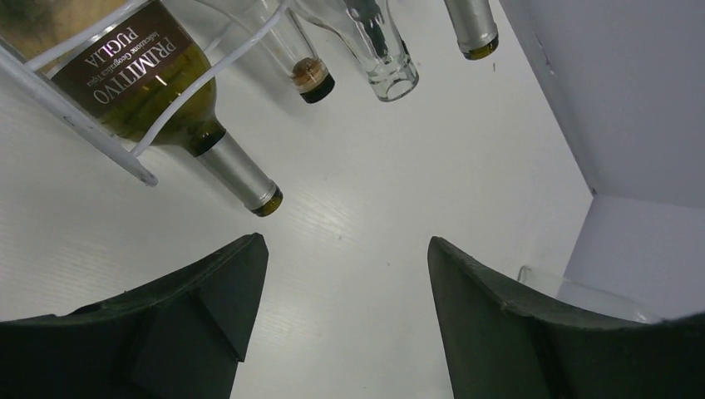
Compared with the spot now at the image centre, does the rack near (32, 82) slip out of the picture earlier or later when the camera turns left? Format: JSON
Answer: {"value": "later"}
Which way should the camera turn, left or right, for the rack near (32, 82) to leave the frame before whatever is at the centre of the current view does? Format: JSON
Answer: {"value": "right"}
